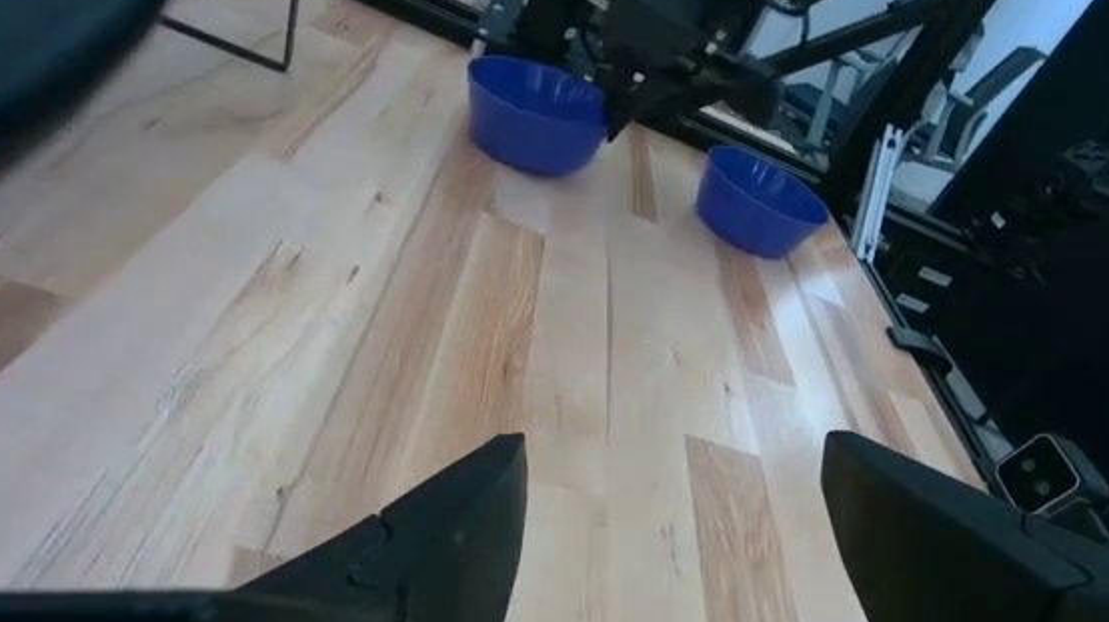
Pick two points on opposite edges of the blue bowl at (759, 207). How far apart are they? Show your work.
Physical size ≈ 10.2 cm
Edges: (701, 181), (813, 230)
Size in pixels = √((813 − 701)² + (230 − 181)²) = 122 px
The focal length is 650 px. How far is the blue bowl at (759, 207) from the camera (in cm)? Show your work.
Depth = focal length × physical size ÷ size in pixels = 650 × 10.2 ÷ 122 = 54.3 cm
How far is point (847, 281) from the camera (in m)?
0.608
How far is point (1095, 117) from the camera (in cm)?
226.2
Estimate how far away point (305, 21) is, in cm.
52.5
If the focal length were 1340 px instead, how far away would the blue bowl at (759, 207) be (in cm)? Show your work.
Depth = focal length × physical size ÷ size in pixels = 1340 × 10.2 ÷ 122 = 112.0 cm
